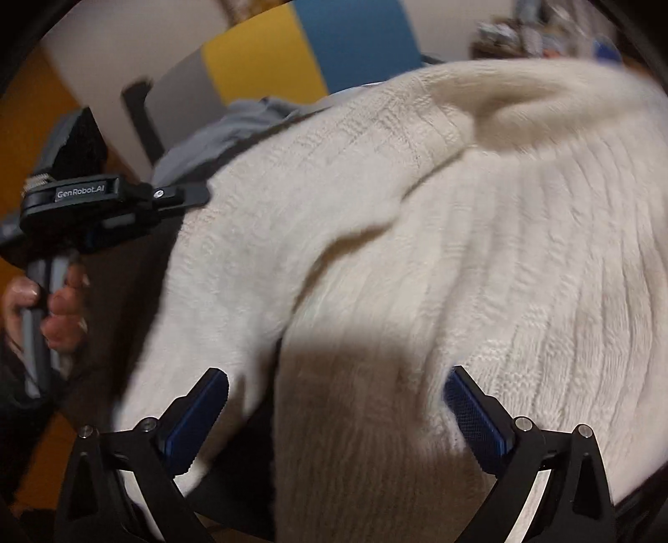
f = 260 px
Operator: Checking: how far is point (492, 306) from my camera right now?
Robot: 117 mm
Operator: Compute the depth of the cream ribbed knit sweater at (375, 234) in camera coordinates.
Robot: 167 mm
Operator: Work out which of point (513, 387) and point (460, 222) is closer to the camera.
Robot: Point (513, 387)
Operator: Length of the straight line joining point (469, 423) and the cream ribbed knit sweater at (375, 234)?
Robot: 127 mm
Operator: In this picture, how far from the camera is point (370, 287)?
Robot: 149 mm
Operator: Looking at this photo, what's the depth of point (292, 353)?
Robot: 143 mm
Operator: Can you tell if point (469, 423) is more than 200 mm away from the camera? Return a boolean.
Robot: False
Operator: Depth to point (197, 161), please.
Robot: 642 mm
